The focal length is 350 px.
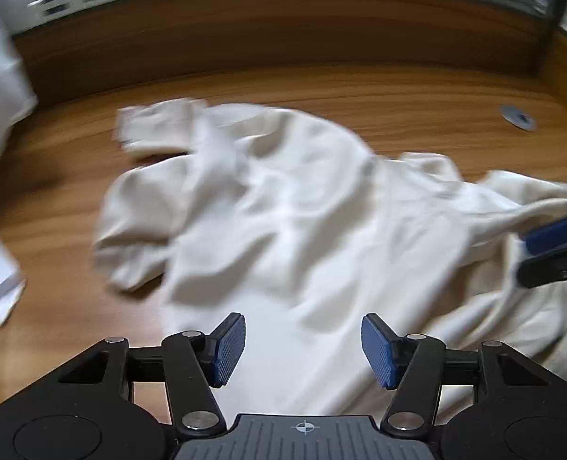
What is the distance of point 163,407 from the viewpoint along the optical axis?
190 millimetres

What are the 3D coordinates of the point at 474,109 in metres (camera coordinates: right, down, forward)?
(0.259, -0.167, 0.403)

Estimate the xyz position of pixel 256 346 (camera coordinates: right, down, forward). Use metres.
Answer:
(-0.018, 0.074, 0.213)

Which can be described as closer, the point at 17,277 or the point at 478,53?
the point at 17,277

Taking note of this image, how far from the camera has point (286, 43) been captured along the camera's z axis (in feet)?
1.464

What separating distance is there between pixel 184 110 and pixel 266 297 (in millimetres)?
217

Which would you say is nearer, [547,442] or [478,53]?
[547,442]

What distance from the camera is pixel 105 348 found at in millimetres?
84

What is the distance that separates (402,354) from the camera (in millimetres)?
94

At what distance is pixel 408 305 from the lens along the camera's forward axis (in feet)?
0.686

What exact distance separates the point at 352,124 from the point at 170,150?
0.194 metres

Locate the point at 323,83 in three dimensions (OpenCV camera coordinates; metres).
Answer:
(0.050, -0.186, 0.414)

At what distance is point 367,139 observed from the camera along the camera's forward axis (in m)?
0.350

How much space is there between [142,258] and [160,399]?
0.110 meters

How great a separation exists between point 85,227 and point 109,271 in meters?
0.062

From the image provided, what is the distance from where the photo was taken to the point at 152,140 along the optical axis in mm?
329

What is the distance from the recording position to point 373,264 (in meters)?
0.233

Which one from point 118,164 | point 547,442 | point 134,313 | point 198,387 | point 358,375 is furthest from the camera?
point 118,164

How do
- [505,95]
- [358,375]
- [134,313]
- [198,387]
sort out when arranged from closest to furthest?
[198,387] < [358,375] < [134,313] < [505,95]

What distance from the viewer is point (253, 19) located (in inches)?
16.20

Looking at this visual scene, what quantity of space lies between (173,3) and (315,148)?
0.303 metres

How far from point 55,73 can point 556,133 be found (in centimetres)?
75.0

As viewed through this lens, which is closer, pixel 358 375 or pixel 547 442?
pixel 547 442
